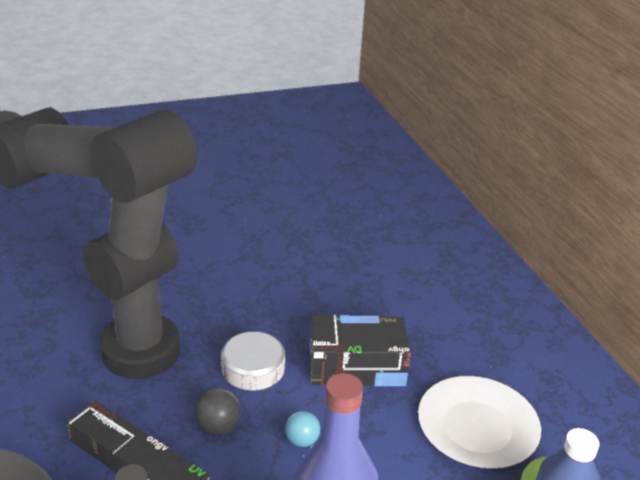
camera-to-can seen at column 253, row 361 distance (cm) = 108.0
distance camera to the plate seen at column 479, row 422 (cm) = 105.2
the ball seen at column 302, row 429 camera distance (cm) = 98.5
greater camera distance (the surface at column 455, row 99, the surface at column 316, row 399) = surface at column 455, row 99
the surface at column 412, row 474 camera range (cm) = 98.4
measured depth of the box seen at column 359, row 349 (cm) = 107.0
